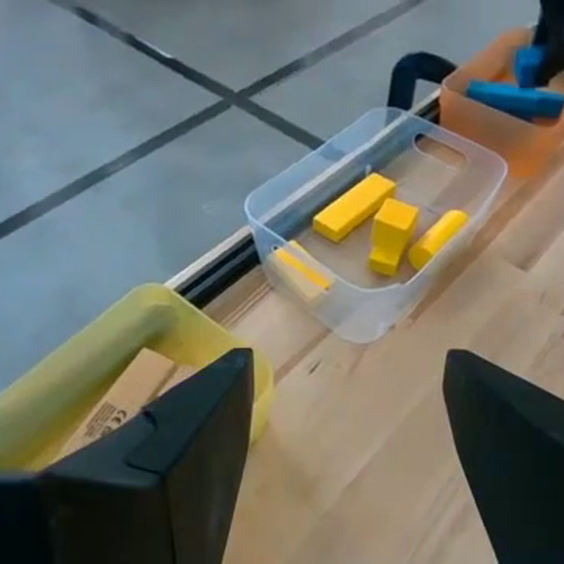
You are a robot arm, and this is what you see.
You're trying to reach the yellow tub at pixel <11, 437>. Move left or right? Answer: Left.
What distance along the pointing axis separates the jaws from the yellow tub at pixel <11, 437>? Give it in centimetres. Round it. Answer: 18 cm.
